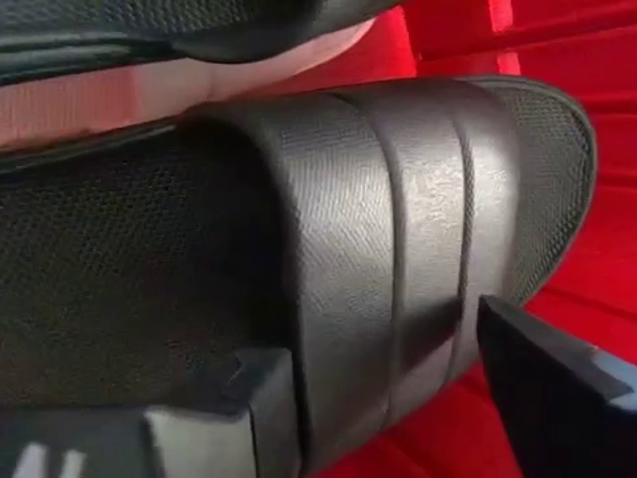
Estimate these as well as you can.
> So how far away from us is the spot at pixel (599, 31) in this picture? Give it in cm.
~15.2 centimetres
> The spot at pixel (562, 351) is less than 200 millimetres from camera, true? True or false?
true
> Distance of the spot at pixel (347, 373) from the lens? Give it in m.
~0.093 metres
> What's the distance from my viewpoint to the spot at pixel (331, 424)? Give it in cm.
~9.5 centimetres
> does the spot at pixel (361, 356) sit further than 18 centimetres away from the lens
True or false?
false
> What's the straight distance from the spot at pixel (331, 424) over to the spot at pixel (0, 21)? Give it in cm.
~9.5 centimetres
